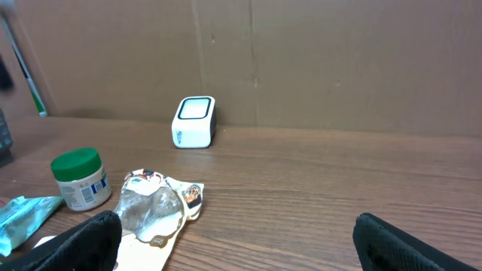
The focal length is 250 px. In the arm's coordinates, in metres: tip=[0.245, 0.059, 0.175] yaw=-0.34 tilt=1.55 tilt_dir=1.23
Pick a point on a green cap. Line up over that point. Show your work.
Green cap: at (77, 162)
Spot straight below the gripper: below the picture
Error right in the picture ≈ -0.256 m
Error up in the picture ≈ 0.245 m
Picture right, in the arm's axes = (cos(yaw), sin(yaw)) = (cos(-0.34), sin(-0.34)) = (0.943, -0.333)
Picture up, in the arm's axes = (-sin(yaw), cos(yaw)) = (0.333, 0.943)
Move = error right · picture right + error up · picture up = -0.256 · (0.943, -0.333) + 0.245 · (0.333, 0.943) = (-0.160, 0.316) m
Goal = tip + move = (0.245, 0.059) + (-0.160, 0.316) = (0.085, 0.375) m
Distance to move = √((-0.160)² + 0.316²) = 0.354 m
Lined up before the move (within 0.02 m)? 0.354 ≥ 0.02, so no
